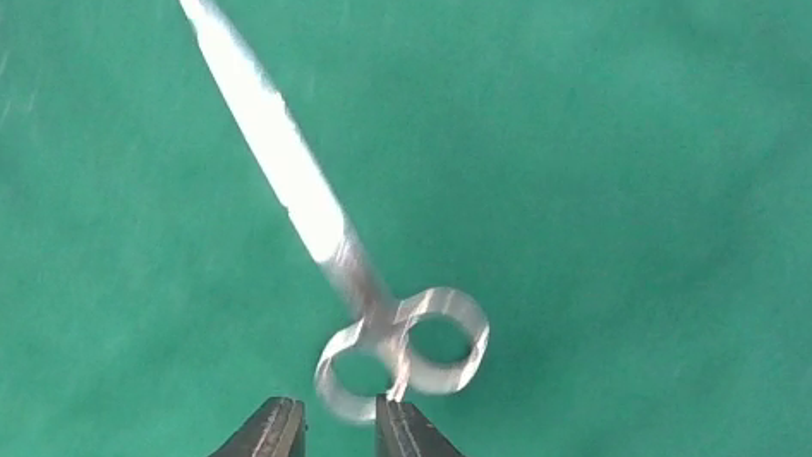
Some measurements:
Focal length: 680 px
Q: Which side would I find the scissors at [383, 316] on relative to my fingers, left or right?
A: Right.
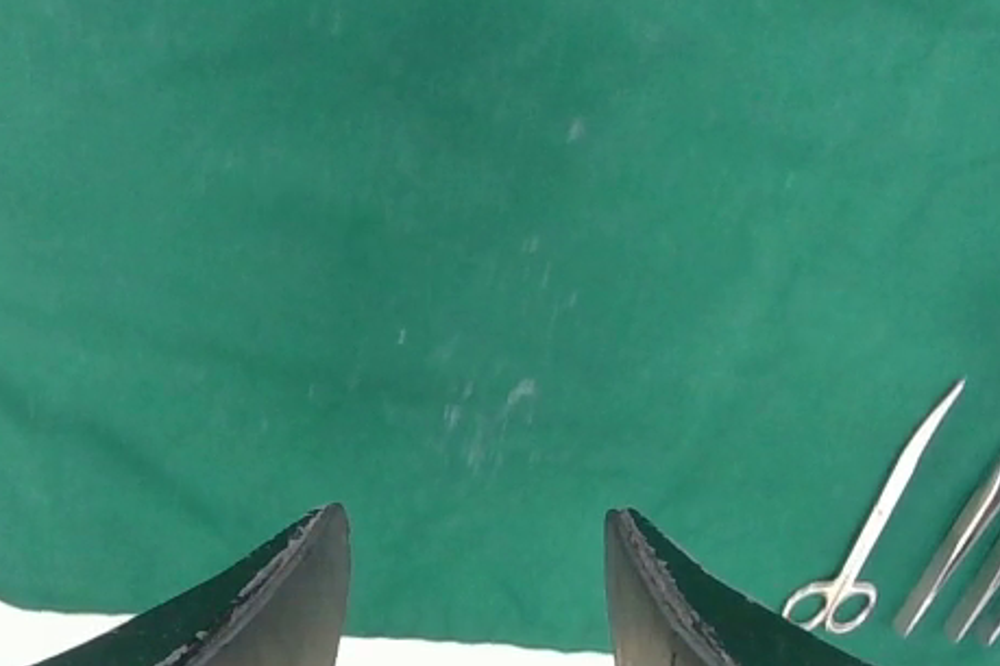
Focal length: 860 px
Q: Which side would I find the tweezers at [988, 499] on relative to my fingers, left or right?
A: Right.
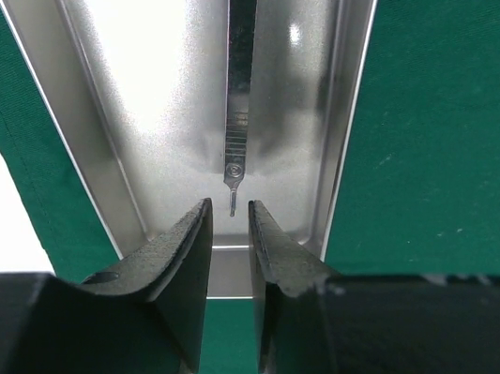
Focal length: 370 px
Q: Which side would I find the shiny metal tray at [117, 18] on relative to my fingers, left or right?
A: Left.
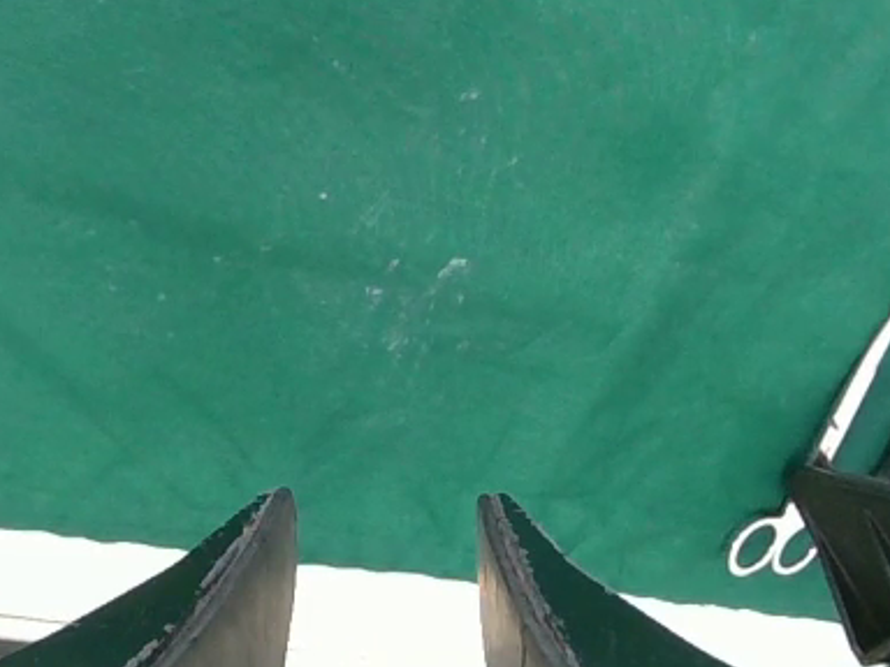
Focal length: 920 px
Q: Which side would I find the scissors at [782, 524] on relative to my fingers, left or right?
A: Right.
